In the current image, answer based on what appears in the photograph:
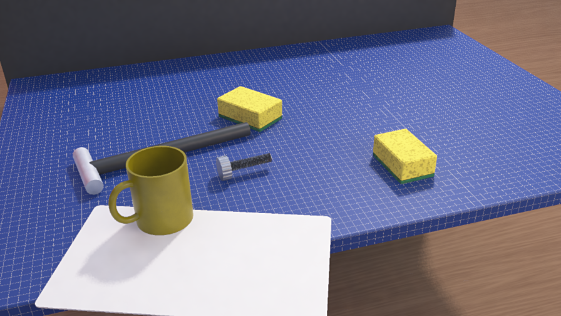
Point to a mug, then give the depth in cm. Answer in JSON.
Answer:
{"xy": [156, 194], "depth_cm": 76.6}

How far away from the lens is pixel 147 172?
0.83 meters

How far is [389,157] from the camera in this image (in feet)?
3.01

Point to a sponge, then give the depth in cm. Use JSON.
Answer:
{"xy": [404, 156], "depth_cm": 89.6}

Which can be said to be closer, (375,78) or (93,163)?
(93,163)

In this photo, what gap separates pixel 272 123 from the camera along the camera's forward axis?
1.07 meters

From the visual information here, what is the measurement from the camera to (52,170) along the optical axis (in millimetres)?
956

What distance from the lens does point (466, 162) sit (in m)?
0.95

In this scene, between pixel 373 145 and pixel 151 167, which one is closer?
pixel 151 167

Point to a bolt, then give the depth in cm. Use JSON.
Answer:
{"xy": [229, 167], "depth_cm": 90.0}

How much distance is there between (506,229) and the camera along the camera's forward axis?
1.77m

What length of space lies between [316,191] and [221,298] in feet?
0.84

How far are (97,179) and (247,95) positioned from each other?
1.104 feet

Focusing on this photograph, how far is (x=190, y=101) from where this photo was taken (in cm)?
116.4

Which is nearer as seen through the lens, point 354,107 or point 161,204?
point 161,204

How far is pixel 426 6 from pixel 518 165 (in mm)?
675

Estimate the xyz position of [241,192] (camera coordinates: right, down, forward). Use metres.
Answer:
(-0.060, 0.054, 0.891)

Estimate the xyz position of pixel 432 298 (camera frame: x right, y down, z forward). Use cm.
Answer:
(40.5, 37.4, 153.2)

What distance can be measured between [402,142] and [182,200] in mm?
370

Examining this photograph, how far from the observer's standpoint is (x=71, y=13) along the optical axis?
1245mm
